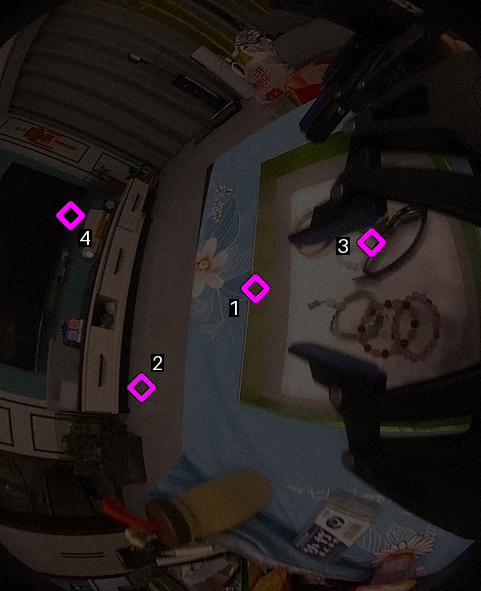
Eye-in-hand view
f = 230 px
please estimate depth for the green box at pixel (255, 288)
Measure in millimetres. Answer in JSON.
{"result_mm": 215}

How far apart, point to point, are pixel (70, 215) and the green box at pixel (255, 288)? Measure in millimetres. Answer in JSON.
{"result_mm": 2106}

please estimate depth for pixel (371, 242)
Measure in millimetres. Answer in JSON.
{"result_mm": 206}

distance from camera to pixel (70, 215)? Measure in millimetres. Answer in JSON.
{"result_mm": 1540}

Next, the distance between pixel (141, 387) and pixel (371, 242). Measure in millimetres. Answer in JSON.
{"result_mm": 1541}

